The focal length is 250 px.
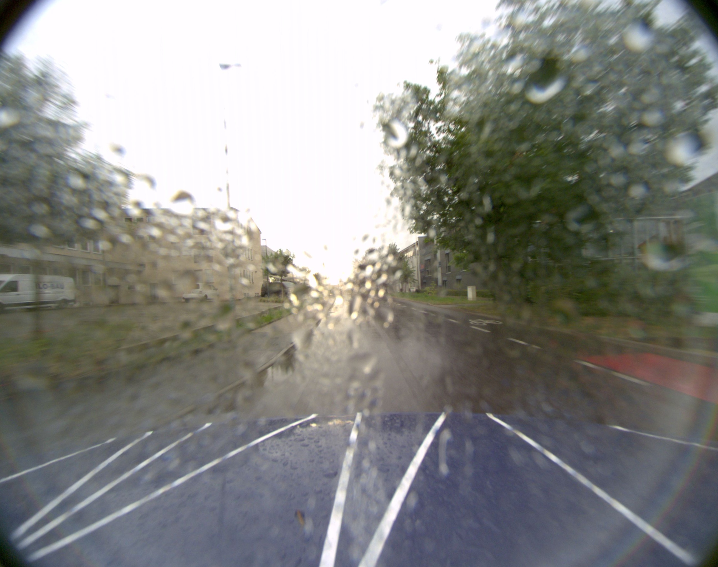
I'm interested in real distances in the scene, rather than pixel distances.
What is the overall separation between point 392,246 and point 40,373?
38.3 metres

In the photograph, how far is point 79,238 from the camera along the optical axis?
5231mm

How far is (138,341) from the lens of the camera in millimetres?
6392

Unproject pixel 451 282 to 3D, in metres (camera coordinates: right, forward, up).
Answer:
(11.60, 32.04, 0.50)

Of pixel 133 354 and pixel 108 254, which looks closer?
pixel 133 354

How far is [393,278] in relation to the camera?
1553 inches

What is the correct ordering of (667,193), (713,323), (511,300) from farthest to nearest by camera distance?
1. (511,300)
2. (667,193)
3. (713,323)

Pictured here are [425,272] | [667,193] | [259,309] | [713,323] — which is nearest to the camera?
[713,323]

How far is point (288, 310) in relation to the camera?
15.3m

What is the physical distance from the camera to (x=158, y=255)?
30.0 metres

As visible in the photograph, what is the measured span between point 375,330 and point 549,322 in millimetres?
5707

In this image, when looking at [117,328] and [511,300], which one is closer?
[117,328]

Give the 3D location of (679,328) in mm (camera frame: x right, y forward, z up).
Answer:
(7594, 5991, -999)

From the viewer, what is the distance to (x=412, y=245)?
4964cm

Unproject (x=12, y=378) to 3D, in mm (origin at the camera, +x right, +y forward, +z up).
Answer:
(-5247, 3799, -1390)

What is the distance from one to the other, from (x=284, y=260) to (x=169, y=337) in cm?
1508

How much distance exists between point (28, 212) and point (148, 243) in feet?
105

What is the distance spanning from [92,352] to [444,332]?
8699 mm

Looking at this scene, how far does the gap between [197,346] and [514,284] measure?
1268 centimetres

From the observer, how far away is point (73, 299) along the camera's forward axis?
19989 millimetres

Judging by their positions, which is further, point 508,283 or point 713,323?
point 508,283

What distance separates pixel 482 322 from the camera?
9.55 m

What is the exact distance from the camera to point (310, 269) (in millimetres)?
39255
